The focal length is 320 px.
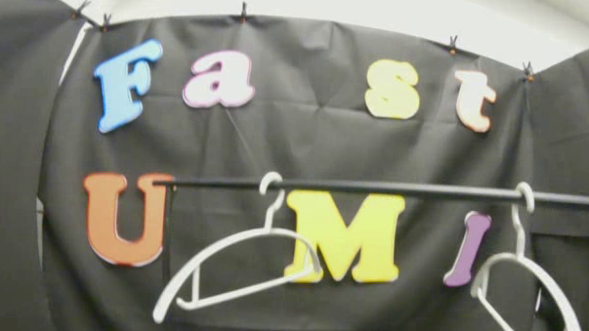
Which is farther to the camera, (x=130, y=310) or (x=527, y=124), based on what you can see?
(x=527, y=124)

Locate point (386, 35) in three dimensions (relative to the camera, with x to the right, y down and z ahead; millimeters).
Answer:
(282, -501, 914)

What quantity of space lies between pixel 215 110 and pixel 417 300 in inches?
33.03

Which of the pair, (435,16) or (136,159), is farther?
(435,16)

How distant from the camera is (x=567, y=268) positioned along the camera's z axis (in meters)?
0.65

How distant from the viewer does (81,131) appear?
779 millimetres

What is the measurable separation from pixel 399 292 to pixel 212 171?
0.64 meters

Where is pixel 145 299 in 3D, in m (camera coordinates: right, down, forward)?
(-0.441, 0.404, 0.731)

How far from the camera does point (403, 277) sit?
76.8cm

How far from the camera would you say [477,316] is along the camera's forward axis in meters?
0.74

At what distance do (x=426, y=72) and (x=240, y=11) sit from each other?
2.104 feet

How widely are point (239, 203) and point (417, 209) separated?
1.625 ft

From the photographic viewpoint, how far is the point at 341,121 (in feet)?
2.84

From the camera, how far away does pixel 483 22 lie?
3.278 feet

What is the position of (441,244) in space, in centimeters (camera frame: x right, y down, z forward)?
(42.1, 24.8, 78.9)

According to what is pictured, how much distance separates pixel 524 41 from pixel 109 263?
1.83 meters

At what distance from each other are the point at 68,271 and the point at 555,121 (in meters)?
1.67

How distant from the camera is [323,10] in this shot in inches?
36.30

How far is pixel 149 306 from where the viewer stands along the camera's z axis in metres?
0.73

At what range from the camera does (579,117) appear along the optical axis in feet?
2.21
